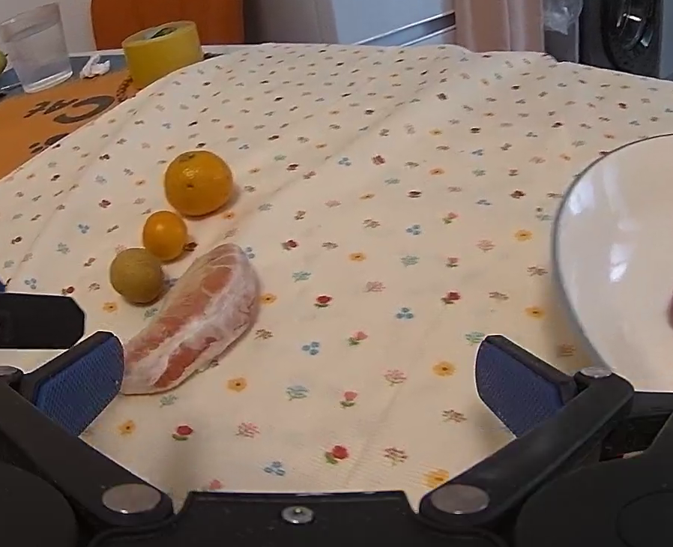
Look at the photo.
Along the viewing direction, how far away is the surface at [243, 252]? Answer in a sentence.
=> I'd say 25.7cm.
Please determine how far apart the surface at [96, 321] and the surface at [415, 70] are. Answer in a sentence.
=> My estimate is 34.0cm.
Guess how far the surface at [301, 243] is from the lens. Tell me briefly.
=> Maybe 28.4cm.
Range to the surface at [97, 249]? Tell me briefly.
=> Close to 30.5cm.
